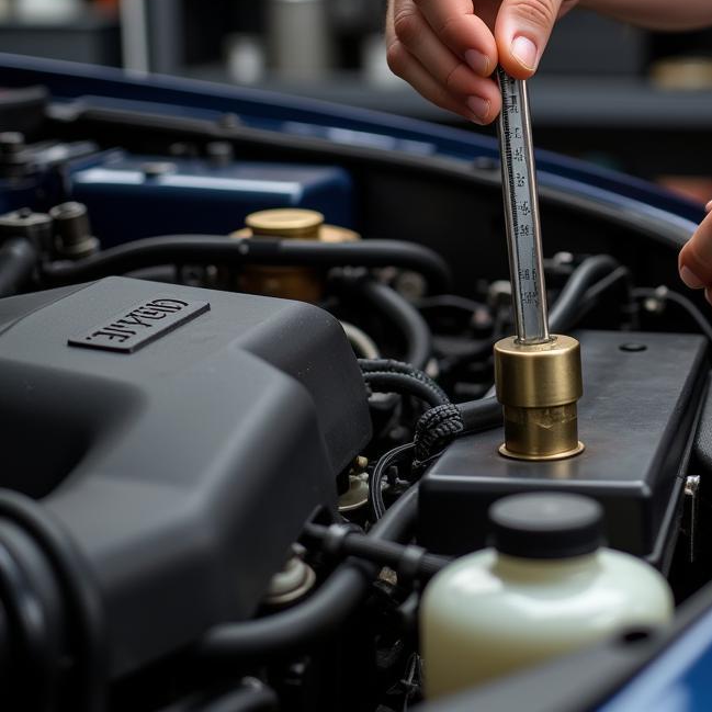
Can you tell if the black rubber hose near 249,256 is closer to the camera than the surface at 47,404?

nope

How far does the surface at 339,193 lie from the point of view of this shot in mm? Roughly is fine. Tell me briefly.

Around 1226 mm.

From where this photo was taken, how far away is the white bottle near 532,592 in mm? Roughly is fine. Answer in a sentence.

The camera is 753 mm from the white bottle near 532,592.

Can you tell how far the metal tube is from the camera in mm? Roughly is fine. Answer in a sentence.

I'd estimate 955 mm.

